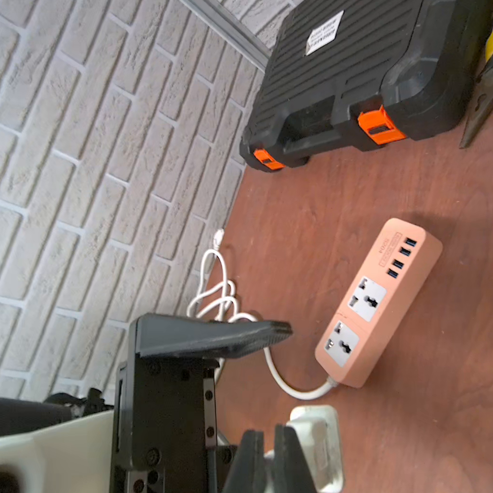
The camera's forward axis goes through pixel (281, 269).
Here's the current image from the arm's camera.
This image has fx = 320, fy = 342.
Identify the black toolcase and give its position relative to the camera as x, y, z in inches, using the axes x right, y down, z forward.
(4.4, -8.4, 13.5)
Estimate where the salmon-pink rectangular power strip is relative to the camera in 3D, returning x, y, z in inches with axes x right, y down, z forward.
(4.8, -0.3, 11.7)
